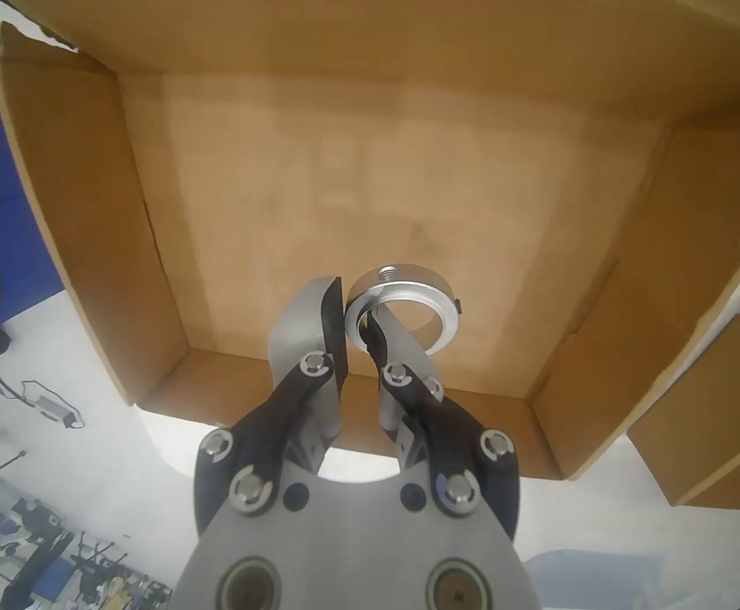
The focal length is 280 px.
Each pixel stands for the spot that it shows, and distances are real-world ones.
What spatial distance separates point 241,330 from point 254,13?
0.19 m

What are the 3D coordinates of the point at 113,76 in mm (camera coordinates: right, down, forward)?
(-139, -130, 141)

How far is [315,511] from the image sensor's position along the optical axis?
0.06m

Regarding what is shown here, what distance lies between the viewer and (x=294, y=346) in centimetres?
10.7

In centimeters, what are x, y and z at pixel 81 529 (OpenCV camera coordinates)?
(-270.7, 219.0, 238.4)

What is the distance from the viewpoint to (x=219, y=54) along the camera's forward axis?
125mm

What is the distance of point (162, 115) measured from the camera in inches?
6.07

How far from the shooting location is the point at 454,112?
137 mm

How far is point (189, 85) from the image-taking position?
14.5 centimetres

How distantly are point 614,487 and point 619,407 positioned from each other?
9.26 inches

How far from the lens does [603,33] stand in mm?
82

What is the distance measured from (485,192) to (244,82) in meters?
0.14

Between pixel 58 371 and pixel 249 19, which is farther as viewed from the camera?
pixel 58 371

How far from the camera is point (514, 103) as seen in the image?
13.1cm

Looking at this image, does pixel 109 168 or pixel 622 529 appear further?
pixel 622 529

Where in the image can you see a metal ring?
[405,278]

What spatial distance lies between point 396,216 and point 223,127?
0.369ft

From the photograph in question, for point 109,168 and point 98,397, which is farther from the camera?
point 98,397
